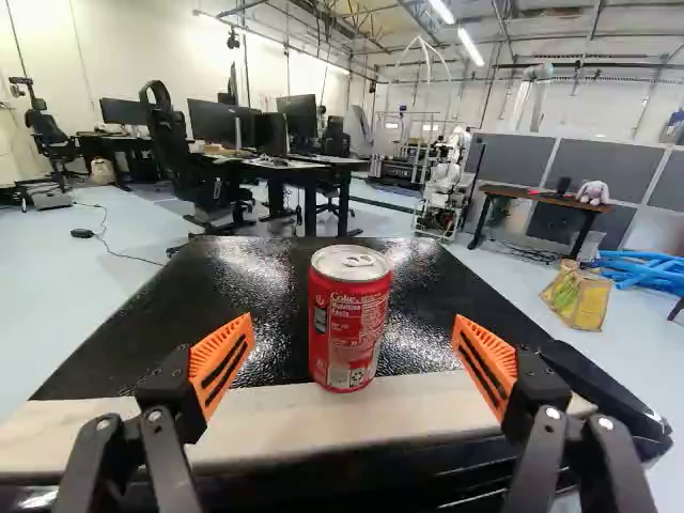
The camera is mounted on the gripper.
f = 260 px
Which one is closer up, pixel column 177, row 236 or the red can at column 350, row 322? Tell me briefly.
The red can at column 350, row 322, I think.
How far from the camera would you say pixel column 350, row 285 is? In m, please. Tell me briefly.
Maybe 0.16 m.
How far from the camera would you say pixel column 521, row 131 is? In m, please. Tell me briefly.
Approximately 2.80 m.
